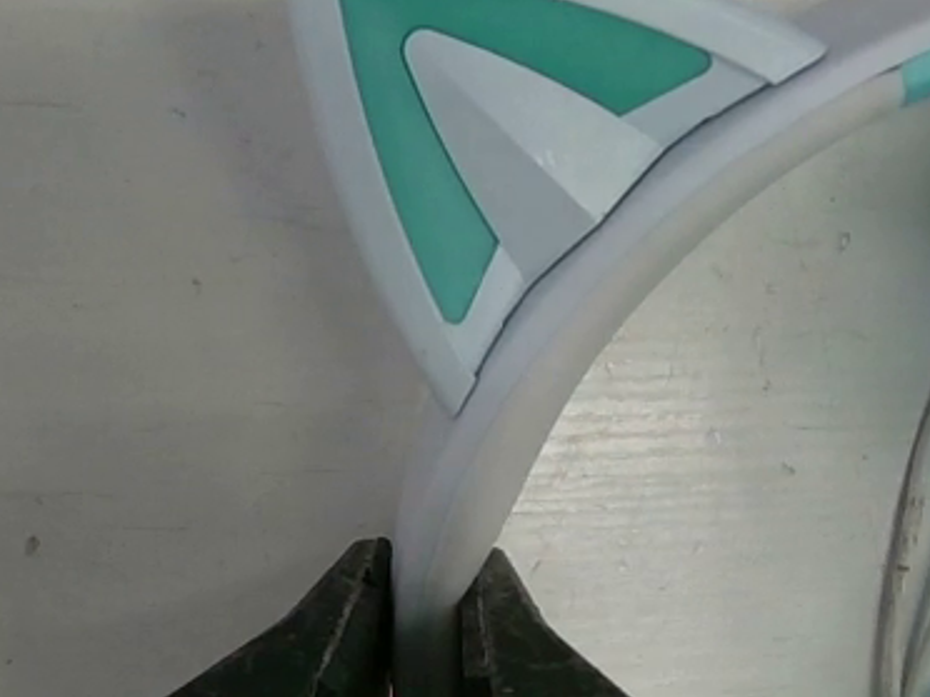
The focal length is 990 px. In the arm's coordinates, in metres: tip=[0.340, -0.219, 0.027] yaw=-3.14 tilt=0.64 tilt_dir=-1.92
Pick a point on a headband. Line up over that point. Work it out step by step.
Headband: pixel (508, 385)
Spot straight below the gripper: (428, 566)
Error right in the image ~ 0.002 m
Error up in the image ~ 0.035 m
Image right, in the arm's axes = (cos(yaw), sin(yaw)) = (cos(-3.14), sin(-3.14)) = (-1.000, -0.002)
Image up, in the arm's axes = (-sin(yaw), cos(yaw)) = (0.002, -1.000)
Move = error right * image right + error up * image up = 0.002 * (-1.000, -0.002) + 0.035 * (0.002, -1.000) = (-0.002, -0.035) m
Target = tip + move = (0.340, -0.219) + (-0.002, -0.035) = (0.338, -0.254) m
Distance to move = sqrt((-0.002)**2 + (-0.035)**2) = 0.035 m
Lined up before moving (within 0.02 m)? 0.035 >= 0.02, so no
